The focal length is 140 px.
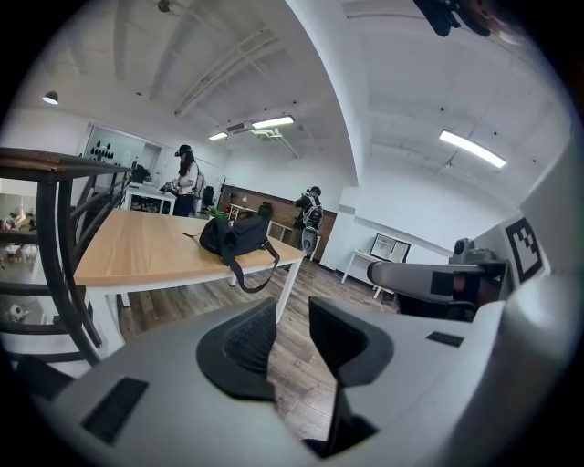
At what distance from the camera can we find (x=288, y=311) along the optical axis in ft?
4.64

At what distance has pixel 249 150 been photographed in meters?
4.86

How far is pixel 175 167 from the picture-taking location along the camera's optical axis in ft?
13.63

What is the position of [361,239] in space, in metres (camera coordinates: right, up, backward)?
(1.604, -0.186, -2.982)

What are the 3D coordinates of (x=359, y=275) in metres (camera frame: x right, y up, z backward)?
(1.561, -1.012, -2.919)

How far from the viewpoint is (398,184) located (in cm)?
256.7

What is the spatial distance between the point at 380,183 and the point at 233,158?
18.575 ft

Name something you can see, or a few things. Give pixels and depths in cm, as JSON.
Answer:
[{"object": "bag", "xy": [233, 240], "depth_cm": 56.0}]

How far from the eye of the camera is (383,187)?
272.3cm

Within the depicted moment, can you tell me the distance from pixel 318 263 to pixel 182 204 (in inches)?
129.78

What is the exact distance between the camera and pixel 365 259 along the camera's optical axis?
2.86 meters

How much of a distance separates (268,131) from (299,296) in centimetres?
356.3

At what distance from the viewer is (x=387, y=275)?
0.11 m

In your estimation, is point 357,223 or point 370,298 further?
point 357,223

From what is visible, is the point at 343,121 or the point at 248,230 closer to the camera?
the point at 248,230

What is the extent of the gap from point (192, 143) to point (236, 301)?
626.1 cm

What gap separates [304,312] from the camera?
58.19 inches

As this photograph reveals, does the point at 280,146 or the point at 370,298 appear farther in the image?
the point at 280,146
